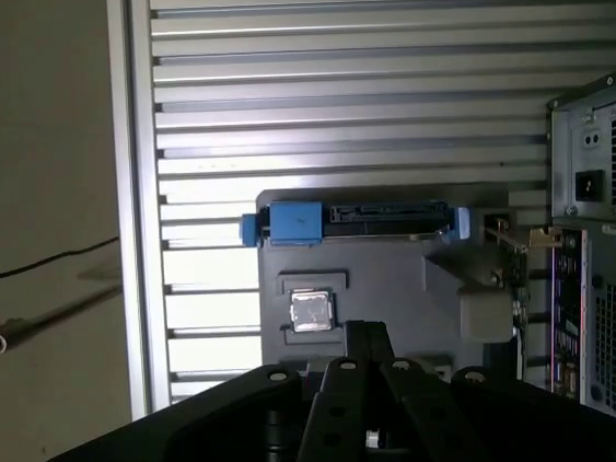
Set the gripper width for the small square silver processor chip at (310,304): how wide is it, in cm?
About 3 cm.
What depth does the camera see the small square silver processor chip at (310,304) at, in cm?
36 cm or so.
